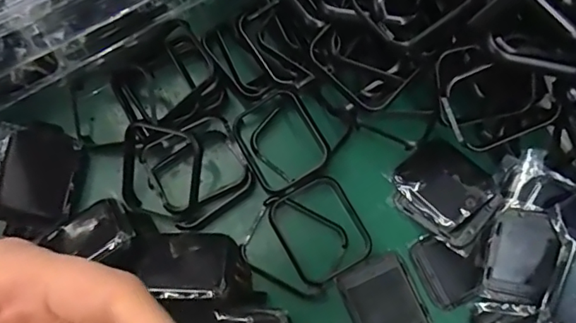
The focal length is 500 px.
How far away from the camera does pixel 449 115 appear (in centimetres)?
21.5

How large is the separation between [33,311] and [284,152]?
0.135 metres

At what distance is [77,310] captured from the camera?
6.00 inches

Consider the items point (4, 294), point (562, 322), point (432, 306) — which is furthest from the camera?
point (432, 306)

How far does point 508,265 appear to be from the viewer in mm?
218

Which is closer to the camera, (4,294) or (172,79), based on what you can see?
(4,294)

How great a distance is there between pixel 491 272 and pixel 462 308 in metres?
0.022

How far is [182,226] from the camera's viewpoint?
0.228 meters

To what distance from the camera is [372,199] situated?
9.36 inches

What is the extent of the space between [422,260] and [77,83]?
0.604 feet

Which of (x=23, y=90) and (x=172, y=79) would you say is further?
(x=172, y=79)

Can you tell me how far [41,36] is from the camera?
8.59 inches

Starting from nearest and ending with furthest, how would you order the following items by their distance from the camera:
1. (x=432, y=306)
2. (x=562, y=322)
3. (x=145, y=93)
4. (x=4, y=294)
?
(x=4, y=294)
(x=562, y=322)
(x=432, y=306)
(x=145, y=93)

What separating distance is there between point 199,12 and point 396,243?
151 mm

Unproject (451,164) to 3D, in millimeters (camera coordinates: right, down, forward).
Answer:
(80, 1, 243)

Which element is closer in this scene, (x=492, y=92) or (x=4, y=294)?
(x=4, y=294)

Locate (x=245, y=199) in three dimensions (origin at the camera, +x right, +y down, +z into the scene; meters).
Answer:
(-0.021, 0.018, 0.240)

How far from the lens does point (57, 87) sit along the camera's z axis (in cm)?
23.9

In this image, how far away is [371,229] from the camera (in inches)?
9.22

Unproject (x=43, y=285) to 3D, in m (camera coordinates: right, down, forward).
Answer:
(-0.074, 0.037, 0.150)

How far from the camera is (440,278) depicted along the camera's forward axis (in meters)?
0.229

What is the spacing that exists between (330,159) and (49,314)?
0.439ft

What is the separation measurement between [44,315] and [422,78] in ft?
0.592
